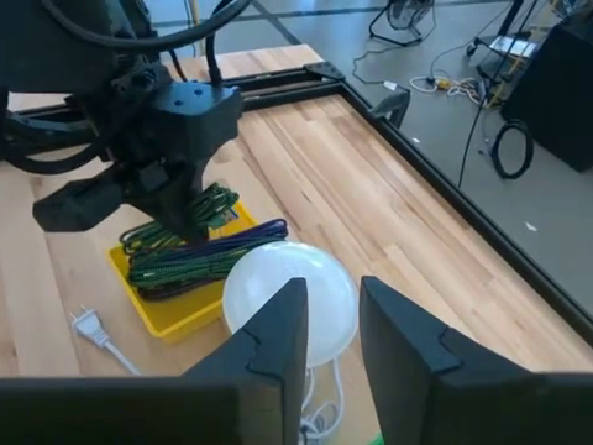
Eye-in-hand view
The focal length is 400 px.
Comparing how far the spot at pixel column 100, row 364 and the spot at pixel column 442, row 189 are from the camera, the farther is the spot at pixel column 442, row 189.
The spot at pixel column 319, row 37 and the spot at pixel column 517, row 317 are 2.81 m apart.
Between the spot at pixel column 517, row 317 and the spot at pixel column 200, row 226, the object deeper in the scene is the spot at pixel column 517, row 317.
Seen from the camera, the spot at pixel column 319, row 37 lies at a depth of 2.90 m.
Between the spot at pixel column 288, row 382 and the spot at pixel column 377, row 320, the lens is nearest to the spot at pixel column 288, row 382.
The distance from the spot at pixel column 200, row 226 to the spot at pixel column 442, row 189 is 0.42 m.
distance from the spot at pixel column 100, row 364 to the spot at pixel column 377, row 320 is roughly 0.37 m
